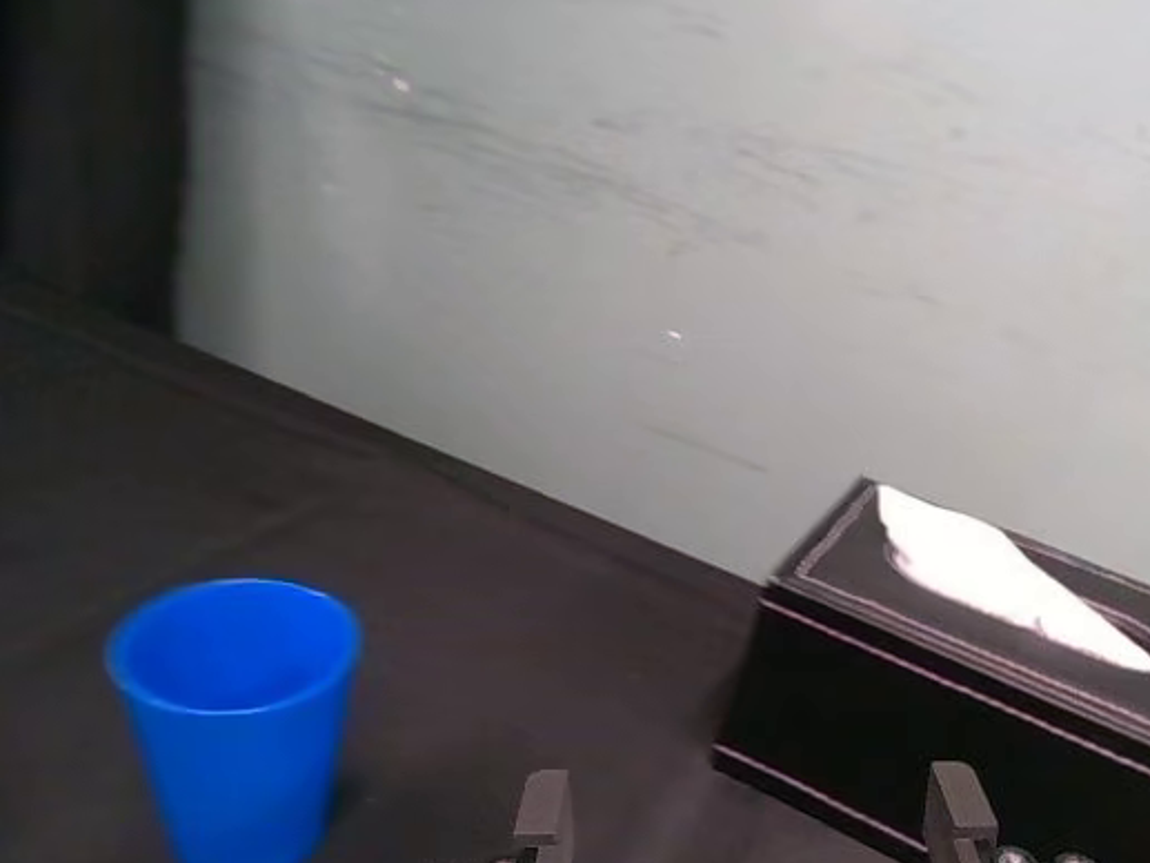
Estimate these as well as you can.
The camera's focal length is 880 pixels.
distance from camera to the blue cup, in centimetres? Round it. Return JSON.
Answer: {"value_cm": 29}
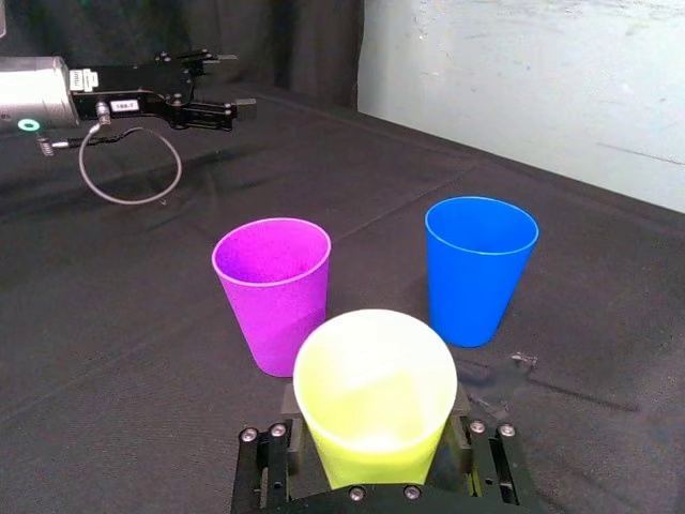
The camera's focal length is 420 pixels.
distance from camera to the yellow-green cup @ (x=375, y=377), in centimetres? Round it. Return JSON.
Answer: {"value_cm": 18}
